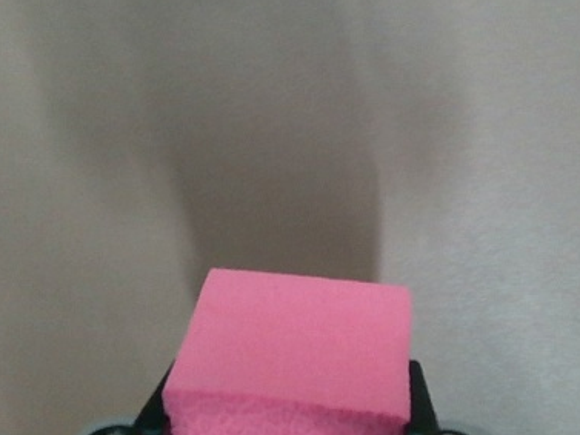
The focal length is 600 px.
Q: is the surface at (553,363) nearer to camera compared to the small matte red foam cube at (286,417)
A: No
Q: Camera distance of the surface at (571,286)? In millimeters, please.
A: 203
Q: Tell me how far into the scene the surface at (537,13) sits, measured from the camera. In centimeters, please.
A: 18.3
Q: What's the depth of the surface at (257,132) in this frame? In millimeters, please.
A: 209
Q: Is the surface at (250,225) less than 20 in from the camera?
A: Yes
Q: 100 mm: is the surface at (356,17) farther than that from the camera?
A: Yes
